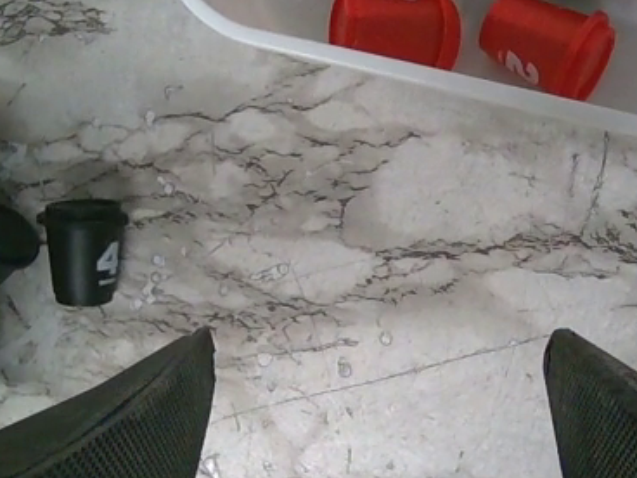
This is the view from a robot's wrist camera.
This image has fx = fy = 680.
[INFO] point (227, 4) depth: 261 mm.
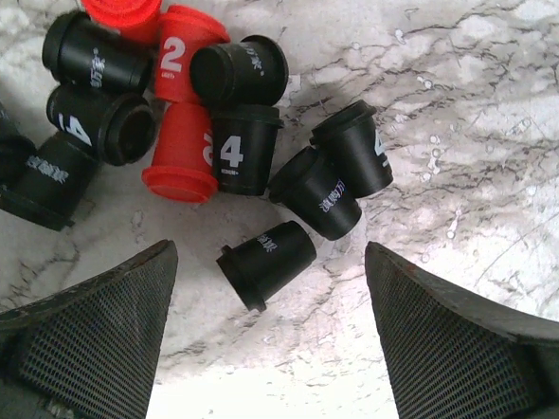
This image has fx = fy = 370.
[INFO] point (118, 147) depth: 167 mm.
